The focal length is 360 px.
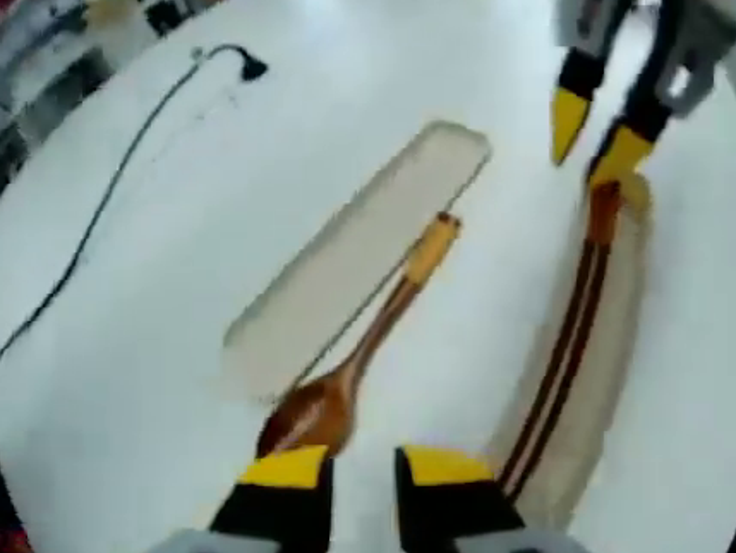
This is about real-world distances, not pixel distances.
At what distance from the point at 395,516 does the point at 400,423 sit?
4.7cm

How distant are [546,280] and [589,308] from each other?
3.1 centimetres

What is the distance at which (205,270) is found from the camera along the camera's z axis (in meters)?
0.23

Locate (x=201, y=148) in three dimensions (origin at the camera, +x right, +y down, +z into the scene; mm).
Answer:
(-164, -128, 314)

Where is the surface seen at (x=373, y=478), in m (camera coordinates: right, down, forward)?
(0.003, 0.096, 0.152)

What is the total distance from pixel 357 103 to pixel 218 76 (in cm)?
25.0

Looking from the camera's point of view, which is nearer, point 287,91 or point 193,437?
point 193,437

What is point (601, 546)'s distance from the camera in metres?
0.11

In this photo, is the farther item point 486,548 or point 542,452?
point 542,452

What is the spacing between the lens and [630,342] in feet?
0.53

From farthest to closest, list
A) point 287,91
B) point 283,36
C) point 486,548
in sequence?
point 283,36
point 287,91
point 486,548

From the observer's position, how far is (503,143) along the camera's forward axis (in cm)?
25.0

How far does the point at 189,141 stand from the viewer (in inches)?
12.91

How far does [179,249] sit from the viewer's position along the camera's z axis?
24.8 centimetres

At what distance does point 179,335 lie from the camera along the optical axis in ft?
0.69

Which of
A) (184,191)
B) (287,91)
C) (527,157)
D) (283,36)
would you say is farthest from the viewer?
(283,36)

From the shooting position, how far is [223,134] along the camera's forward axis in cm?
31.8

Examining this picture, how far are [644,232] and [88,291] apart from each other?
44.3cm

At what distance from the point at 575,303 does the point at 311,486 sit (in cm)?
17.1

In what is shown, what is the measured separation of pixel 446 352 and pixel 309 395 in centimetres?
7.3

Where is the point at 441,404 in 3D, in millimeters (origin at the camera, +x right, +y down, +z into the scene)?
(36, 63, 166)

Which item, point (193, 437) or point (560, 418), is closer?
point (560, 418)

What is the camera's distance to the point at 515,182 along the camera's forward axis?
0.23 meters
